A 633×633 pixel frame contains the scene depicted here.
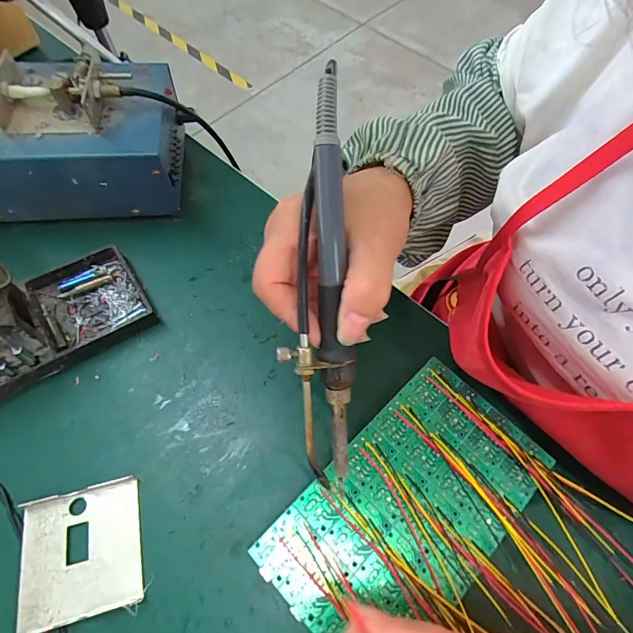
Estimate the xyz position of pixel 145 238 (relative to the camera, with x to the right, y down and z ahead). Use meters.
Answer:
(-0.147, -0.067, 0.343)

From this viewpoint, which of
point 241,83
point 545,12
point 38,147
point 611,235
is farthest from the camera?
point 241,83

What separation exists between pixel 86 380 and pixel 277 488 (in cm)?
15.7

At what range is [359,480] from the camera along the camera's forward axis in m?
0.25

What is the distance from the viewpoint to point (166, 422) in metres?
0.28

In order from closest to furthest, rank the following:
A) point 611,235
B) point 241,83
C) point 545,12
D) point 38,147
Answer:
point 611,235 < point 545,12 < point 38,147 < point 241,83

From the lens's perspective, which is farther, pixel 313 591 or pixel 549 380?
pixel 549 380

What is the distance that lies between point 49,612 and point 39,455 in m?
0.09

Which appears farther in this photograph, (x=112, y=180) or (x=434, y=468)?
(x=112, y=180)

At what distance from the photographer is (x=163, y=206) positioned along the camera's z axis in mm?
344

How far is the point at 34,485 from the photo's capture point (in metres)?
0.25

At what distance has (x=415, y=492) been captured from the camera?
247 millimetres

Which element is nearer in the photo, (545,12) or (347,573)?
(347,573)

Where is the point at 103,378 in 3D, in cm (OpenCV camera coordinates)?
(-15.4, 4.5, 28.8)

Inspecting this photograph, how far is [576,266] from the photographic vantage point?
0.22 meters

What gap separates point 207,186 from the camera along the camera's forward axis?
0.38 m

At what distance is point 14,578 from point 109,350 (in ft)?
0.47

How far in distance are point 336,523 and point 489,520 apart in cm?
9.5

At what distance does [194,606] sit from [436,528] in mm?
149

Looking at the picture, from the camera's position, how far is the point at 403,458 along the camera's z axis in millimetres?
256

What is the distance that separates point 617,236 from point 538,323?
6.6 cm

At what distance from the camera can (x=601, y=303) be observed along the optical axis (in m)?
0.21

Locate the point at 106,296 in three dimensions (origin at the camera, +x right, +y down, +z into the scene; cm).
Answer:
(-16.2, -1.5, 30.9)
